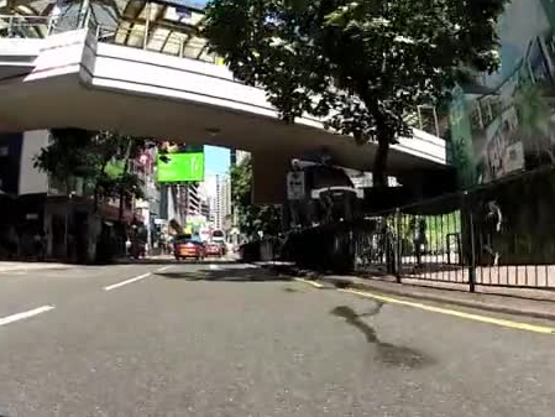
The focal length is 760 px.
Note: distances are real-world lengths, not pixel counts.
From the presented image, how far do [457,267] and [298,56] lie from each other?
597 centimetres

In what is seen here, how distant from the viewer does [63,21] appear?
2618 cm

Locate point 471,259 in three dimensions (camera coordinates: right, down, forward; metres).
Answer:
(2.92, 0.76, 11.54)

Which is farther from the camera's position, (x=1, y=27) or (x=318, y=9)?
(x=1, y=27)

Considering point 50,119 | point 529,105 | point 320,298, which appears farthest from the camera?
point 50,119

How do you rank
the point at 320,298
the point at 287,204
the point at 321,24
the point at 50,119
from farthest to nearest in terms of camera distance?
1. the point at 287,204
2. the point at 50,119
3. the point at 321,24
4. the point at 320,298

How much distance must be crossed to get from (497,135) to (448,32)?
12.3 metres

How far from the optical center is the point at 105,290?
524 inches

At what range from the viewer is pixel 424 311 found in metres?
9.61

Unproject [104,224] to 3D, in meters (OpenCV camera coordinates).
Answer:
(-12.23, 1.14, 53.02)

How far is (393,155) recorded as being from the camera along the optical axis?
37.0m

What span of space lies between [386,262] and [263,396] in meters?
11.1

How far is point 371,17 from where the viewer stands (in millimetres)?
14534

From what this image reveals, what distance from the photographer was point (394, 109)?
18624mm

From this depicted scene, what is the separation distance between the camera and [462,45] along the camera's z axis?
50.5ft

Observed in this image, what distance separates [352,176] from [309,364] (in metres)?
45.8

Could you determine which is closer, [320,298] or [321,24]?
[320,298]

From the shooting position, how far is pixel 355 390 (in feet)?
16.2

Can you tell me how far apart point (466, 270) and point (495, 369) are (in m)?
6.75

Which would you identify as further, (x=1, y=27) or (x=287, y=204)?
(x=287, y=204)

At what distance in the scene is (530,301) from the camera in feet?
31.6

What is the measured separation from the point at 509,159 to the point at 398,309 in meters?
16.4

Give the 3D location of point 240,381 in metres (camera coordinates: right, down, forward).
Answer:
(-0.25, 1.18, 5.14)
